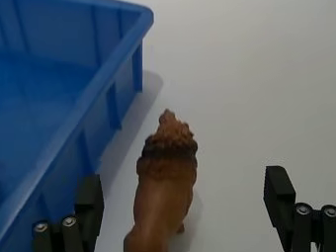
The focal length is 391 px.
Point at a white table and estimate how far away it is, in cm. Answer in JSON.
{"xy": [333, 71], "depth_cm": 37.2}
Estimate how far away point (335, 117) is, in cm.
32.6
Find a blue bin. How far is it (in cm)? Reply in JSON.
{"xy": [117, 10], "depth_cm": 30.8}
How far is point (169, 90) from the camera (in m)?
0.346
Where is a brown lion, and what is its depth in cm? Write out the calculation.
Location: (162, 182)
Edge pixels: (137, 187), (192, 196)
Apparent size = sqrt((192 - 137)^2 + (196 - 187)^2) = 56 px
True size: about 3.0 cm
Distance = focal length * true size / apparent size = 391 * 3.0 / 56 = 20.9 cm
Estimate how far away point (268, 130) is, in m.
0.314
